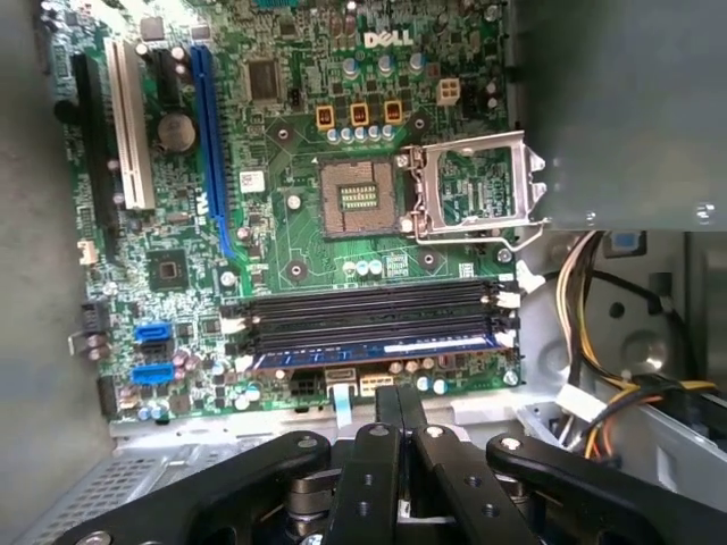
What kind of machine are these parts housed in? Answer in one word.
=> Computer
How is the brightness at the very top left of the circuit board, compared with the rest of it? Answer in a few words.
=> Overexposed by bright glare
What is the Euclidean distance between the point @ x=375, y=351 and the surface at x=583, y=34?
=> 17cm
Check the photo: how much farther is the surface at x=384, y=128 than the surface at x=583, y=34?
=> 6cm
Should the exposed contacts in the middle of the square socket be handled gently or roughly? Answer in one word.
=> Gently
